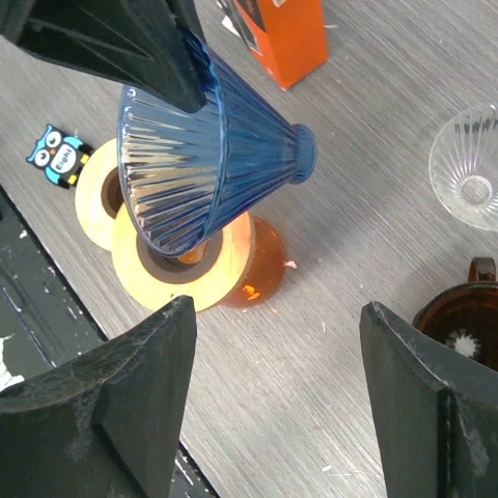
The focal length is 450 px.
(1) lateral offset of the small handle at (482, 269) from the gripper fingers?
Options: 5.7 inches to the left | 5.7 inches to the right
Solution: 5.7 inches to the right
(2) How deep is the small handle at (482, 269) relative to the fingertips, in the gripper's pointing direction?
Options: 4.6 inches | 2.4 inches
Solution: 4.6 inches
